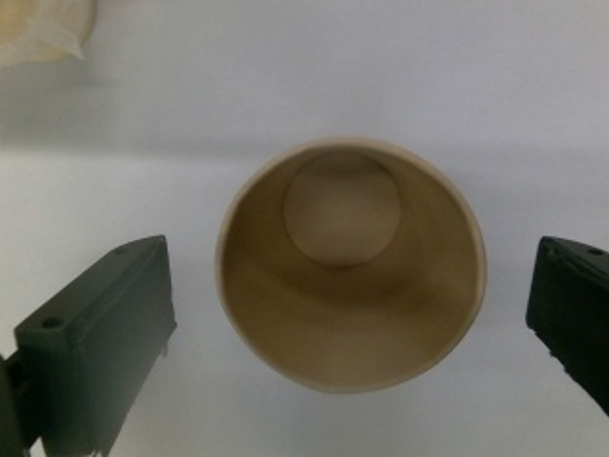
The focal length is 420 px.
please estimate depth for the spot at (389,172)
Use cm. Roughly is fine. Estimated at 18 cm.
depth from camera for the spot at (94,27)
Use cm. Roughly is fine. It's 17 cm away.
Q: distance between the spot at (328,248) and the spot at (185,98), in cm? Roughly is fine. About 9 cm apart.
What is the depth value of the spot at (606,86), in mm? Estimated at 166 mm.
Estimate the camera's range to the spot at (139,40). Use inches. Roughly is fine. Close to 7 in.
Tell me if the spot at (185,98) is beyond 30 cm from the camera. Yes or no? no
